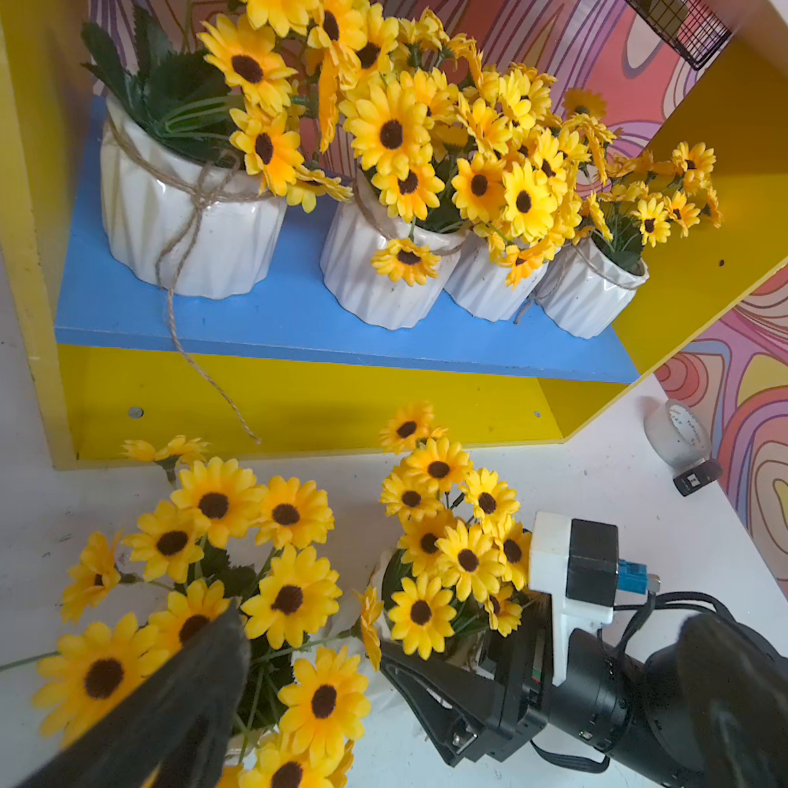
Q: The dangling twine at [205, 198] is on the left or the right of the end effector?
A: left
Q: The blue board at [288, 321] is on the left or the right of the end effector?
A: left
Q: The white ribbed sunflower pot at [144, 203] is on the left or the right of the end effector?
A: left
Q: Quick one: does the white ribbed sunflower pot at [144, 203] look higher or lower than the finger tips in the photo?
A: higher
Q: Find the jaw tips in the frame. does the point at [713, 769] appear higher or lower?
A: lower
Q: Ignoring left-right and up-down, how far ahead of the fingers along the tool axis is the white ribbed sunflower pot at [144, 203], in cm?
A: 16.6 centimetres
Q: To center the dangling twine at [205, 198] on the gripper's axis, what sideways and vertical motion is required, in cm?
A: 12.5 centimetres left / 6.8 centimetres up
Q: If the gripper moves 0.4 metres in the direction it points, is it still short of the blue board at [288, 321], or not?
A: no
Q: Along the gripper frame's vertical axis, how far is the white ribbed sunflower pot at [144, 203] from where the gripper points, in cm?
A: 6.6 centimetres up
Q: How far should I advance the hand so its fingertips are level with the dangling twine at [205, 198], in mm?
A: 170 millimetres
